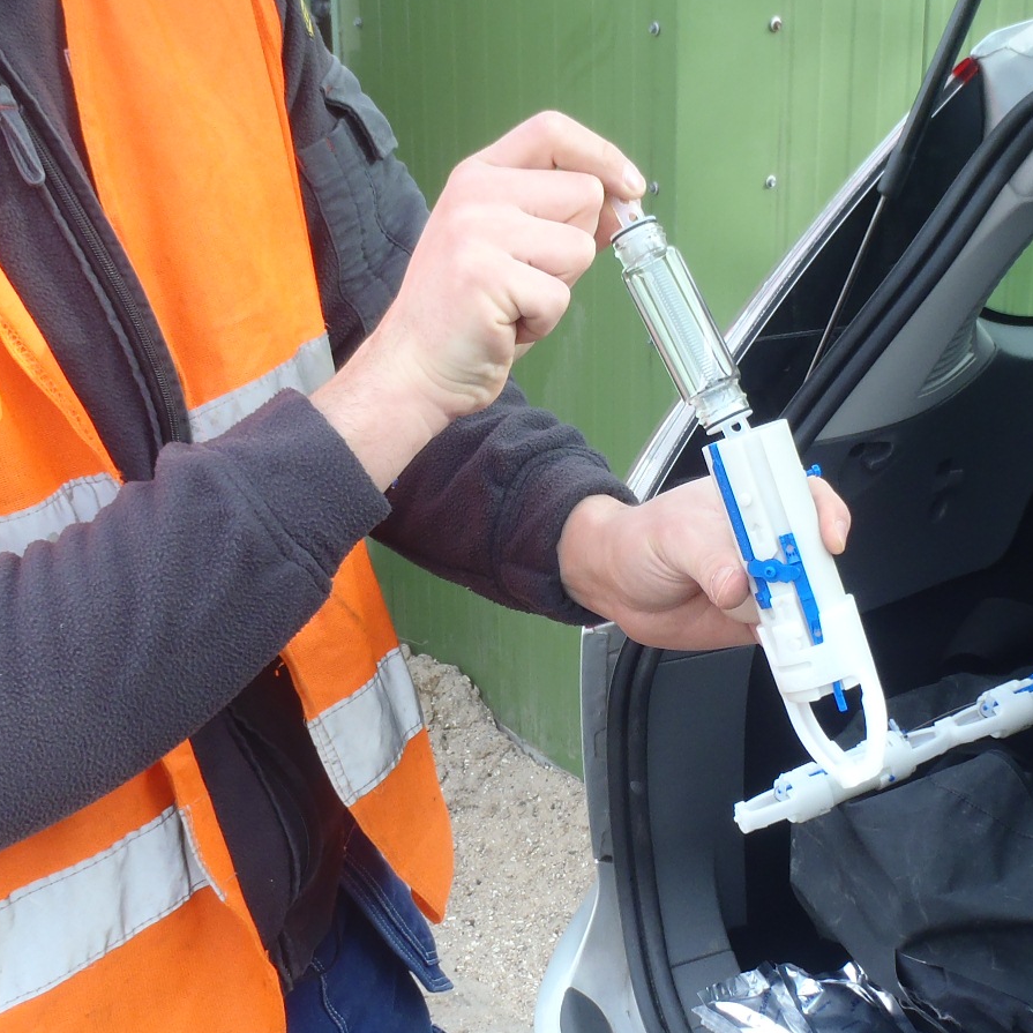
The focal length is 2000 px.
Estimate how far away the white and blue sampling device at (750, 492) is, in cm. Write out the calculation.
Opposite edges: (654, 217), (869, 785)
True size across the view ≈ 28.7 cm
Size in the image = √((869 − 654)² + (785 − 217)²) = 607 px
Depth = focal length × true size ÷ size in the image = 2000 × 28.7 ÷ 607 = 94.6 cm
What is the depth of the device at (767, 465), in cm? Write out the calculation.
Opposite edges: (654, 216), (870, 784)
True size across the view ≈ 28.7 cm
Size in the image = √((870 − 654)² + (784 − 216)²) = 608 px
Depth = focal length × true size ÷ size in the image = 2000 × 28.7 ÷ 608 = 94.4 cm
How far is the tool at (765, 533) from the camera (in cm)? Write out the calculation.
Opposite edges: (654, 218), (869, 785)
True size across the view ≈ 28.7 cm
Size in the image = √((869 − 654)² + (785 − 218)²) = 606 px
Depth = focal length × true size ÷ size in the image = 2000 × 28.7 ÷ 606 = 94.7 cm
